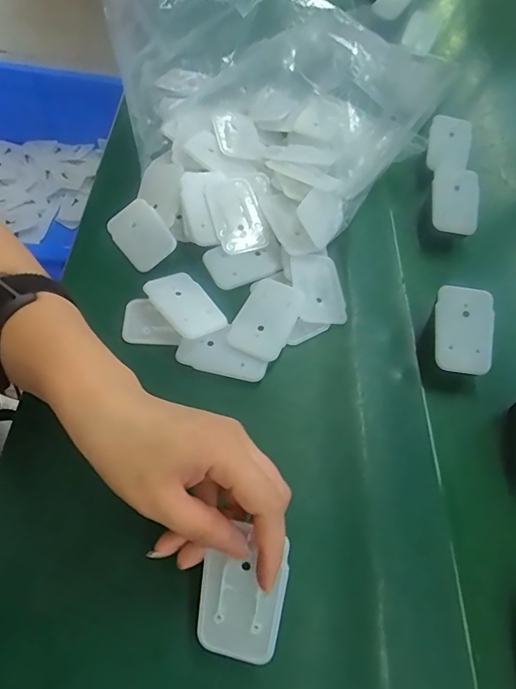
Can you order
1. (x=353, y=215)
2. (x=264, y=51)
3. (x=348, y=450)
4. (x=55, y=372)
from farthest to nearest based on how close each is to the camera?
(x=353, y=215) → (x=264, y=51) → (x=348, y=450) → (x=55, y=372)

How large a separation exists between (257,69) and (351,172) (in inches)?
4.85

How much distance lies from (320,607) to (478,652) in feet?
0.33

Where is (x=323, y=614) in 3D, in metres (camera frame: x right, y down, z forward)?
(0.039, 0.162, 0.263)

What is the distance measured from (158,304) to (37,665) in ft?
0.78

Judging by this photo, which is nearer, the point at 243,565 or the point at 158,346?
the point at 243,565

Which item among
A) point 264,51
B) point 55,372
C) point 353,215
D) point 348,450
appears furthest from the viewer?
point 353,215

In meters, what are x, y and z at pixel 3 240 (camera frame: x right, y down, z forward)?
(-0.172, -0.071, 0.298)

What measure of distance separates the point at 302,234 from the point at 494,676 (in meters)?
0.33

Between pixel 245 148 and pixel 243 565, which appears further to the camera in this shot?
pixel 245 148

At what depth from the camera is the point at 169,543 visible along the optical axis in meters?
0.24

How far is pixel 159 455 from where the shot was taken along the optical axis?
8.33 inches

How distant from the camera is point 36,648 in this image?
0.818 ft

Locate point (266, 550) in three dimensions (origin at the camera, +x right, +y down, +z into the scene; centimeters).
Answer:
(0.4, 10.0, 21.5)

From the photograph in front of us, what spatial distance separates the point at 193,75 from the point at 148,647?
0.42 m

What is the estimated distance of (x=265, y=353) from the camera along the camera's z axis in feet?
1.09

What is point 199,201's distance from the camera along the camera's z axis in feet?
1.25

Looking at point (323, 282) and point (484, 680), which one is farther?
point (323, 282)

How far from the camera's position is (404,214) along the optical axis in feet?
1.44

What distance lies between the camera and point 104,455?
220 mm

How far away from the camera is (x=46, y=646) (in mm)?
250

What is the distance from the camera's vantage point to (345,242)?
1.346ft

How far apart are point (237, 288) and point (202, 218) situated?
0.07 m
